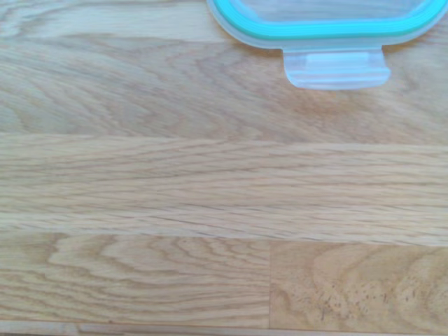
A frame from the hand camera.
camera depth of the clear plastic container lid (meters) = 0.212
